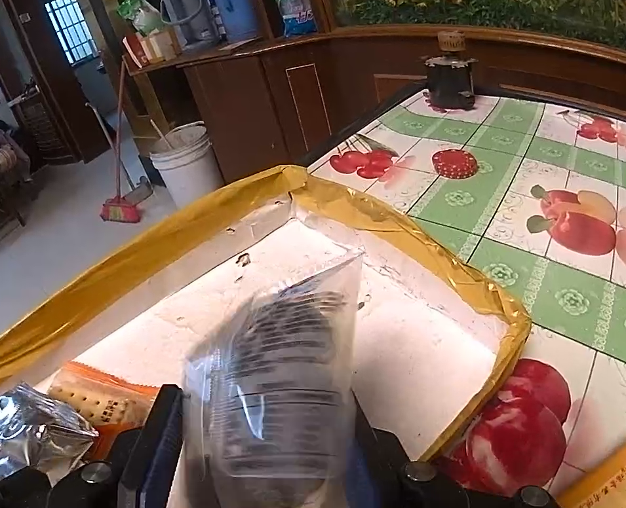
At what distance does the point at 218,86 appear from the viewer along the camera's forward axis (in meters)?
1.41

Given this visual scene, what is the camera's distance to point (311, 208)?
0.26m

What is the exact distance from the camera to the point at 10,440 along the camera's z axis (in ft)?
0.36

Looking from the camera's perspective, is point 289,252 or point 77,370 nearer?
point 77,370

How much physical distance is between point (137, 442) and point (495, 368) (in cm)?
13.1

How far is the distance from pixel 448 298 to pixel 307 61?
1.25 meters

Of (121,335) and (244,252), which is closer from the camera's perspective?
(121,335)

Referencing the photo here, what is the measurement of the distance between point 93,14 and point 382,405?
227.0 centimetres

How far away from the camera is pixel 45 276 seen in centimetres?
177.8

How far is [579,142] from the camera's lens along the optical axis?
343 mm

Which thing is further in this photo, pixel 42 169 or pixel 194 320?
pixel 42 169

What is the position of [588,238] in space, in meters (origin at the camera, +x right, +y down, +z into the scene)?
(0.195, -0.016, 0.236)

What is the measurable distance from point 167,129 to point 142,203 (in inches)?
19.23

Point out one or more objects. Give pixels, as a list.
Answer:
- clear packet [281, 398]

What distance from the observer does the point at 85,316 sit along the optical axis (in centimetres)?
21.2

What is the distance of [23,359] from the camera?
0.624 ft

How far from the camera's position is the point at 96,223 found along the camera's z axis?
6.861 feet

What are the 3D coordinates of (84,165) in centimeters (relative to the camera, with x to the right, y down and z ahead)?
(-194.5, -82.0, 304.6)
